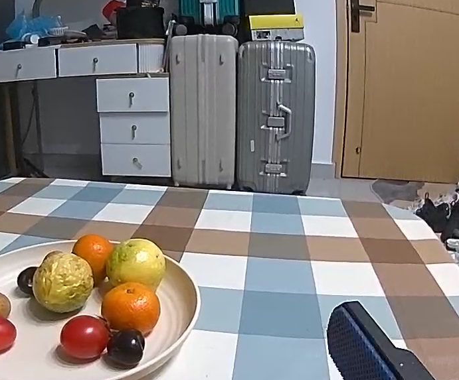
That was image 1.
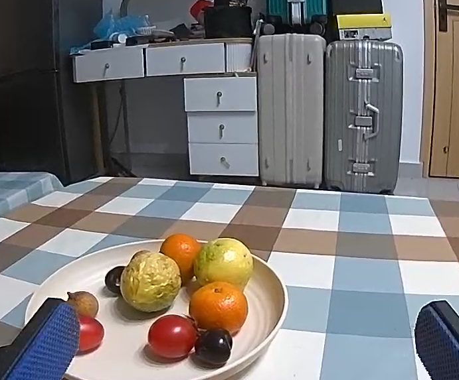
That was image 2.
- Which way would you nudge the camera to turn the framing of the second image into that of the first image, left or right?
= right
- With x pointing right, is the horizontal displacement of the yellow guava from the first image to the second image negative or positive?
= positive
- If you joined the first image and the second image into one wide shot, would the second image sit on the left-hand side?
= yes
